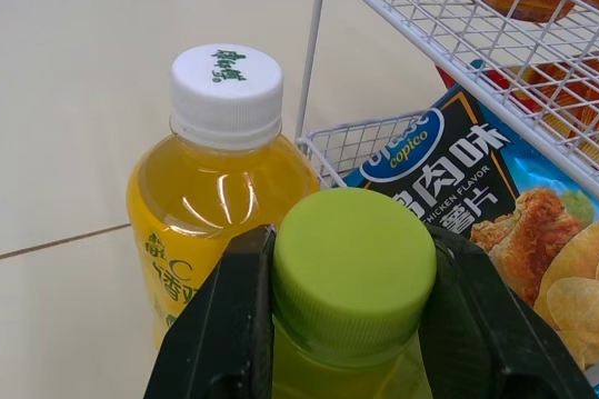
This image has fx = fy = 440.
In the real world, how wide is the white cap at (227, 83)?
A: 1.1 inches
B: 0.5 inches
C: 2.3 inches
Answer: A
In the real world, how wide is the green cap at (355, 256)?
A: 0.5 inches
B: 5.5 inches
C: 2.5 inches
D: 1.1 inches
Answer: D
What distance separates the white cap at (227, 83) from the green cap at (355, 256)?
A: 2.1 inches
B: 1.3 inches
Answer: A
